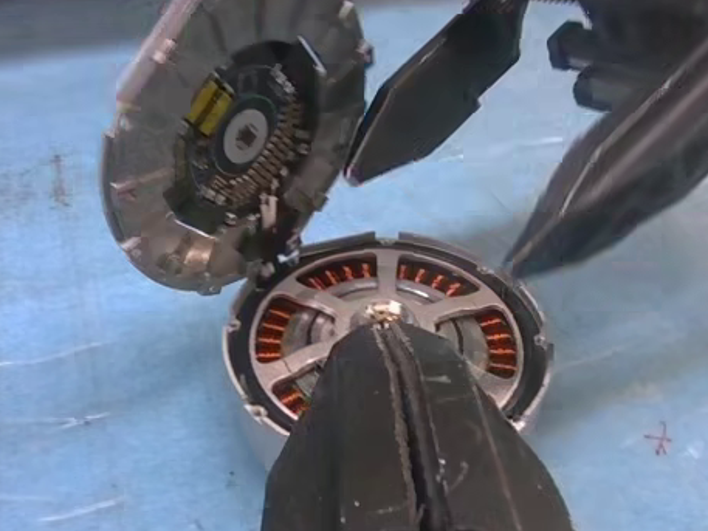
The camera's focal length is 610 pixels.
<question>Say how far the lid located at (236, 116) is from point (126, 401).
a) 4.0 inches
b) 2.4 inches
c) 10.6 inches
d) 6.5 inches</question>
<answer>a</answer>
<question>Tell me how far into the scene the lid located at (236, 116) sits, measured from the camera.
a) 6.1 inches
b) 3.1 inches</question>
<answer>a</answer>
<question>Tell me: point (172, 56) or point (318, 124), which is nearer the camera?
a) point (318, 124)
b) point (172, 56)</question>
<answer>b</answer>
